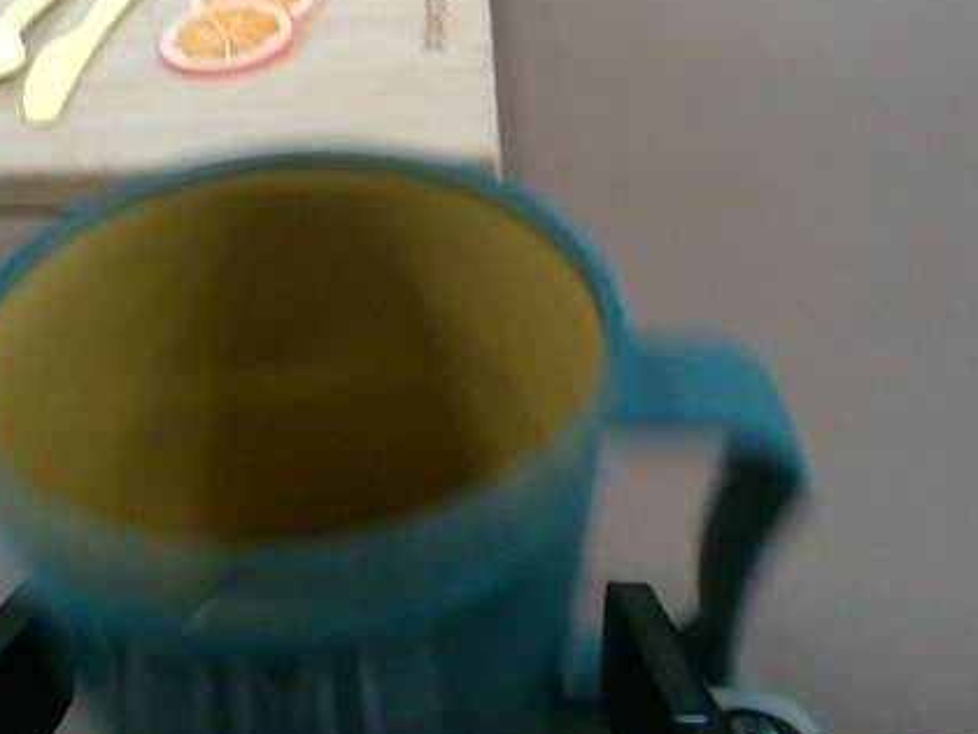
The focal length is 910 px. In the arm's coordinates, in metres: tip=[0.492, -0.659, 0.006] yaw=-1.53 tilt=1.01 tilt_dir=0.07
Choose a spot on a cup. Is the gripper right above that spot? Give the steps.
Cup: at (271, 415)
Spot straight below the gripper: (337, 633)
Error right in the picture ~ -0.007 m
Error up in the picture ~ 0.016 m
Picture right, in the arm's axes = (cos(yaw), sin(yaw)) = (cos(-1.53), sin(-1.53)) = (0.041, -0.999)
Picture up, in the arm's axes = (-sin(yaw), cos(yaw)) = (0.999, 0.041)
Move = error right * picture right + error up * picture up = -0.007 * (0.041, -0.999) + 0.016 * (0.999, 0.041) = (0.016, 0.008) m
New position = tip + move = (0.492, -0.659) + (0.016, 0.008) = (0.508, -0.651) m
Distance to move = sqrt(0.016**2 + 0.008**2) = 0.018 m
Lined up (within 0.02 m)? 0.018 < 0.02, so yes
